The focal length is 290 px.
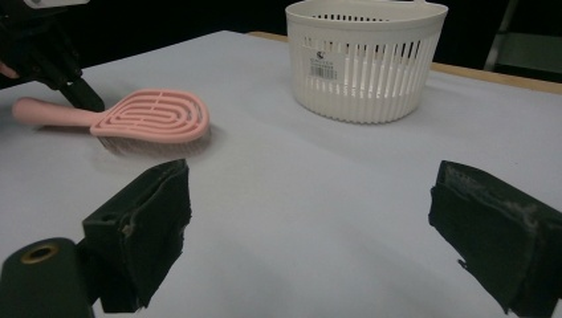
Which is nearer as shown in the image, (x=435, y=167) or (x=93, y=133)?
(x=435, y=167)

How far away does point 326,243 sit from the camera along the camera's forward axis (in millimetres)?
185

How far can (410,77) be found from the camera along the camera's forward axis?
0.275 metres

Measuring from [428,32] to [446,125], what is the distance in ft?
0.314

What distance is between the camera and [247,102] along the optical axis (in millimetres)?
360

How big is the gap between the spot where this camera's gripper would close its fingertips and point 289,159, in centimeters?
14.7

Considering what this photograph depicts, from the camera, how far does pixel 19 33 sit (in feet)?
0.889

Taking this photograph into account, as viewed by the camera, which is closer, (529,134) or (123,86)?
(529,134)

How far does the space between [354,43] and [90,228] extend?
245mm

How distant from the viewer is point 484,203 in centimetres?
7.1

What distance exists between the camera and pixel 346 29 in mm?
245

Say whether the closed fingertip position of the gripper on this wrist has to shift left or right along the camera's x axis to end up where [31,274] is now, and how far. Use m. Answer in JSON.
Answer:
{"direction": "left", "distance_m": 0.054}

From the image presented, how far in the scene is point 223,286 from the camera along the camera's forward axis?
0.542ft

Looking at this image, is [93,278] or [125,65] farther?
[125,65]

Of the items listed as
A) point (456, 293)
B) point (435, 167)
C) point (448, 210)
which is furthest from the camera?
point (435, 167)

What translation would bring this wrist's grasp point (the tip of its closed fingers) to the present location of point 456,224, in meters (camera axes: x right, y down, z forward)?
(0.041, 0.012, -0.031)

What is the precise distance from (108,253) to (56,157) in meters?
0.293

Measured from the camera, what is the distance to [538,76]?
137.9 cm

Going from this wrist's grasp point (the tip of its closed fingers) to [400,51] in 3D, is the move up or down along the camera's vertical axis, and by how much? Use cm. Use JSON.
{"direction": "up", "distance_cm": 10.1}

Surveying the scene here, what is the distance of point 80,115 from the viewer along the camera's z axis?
296mm

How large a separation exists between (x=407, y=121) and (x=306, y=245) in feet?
0.629

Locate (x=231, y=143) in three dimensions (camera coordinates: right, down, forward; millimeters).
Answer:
(-49, -15, 286)

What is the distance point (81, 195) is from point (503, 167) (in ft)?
1.137

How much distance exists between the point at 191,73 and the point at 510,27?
5.219 ft

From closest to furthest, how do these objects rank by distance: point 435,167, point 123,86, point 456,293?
point 456,293 → point 435,167 → point 123,86

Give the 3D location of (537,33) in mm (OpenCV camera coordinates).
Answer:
(1184, -575, 1321)

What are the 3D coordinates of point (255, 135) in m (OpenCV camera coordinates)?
(-0.026, -0.023, 0.296)
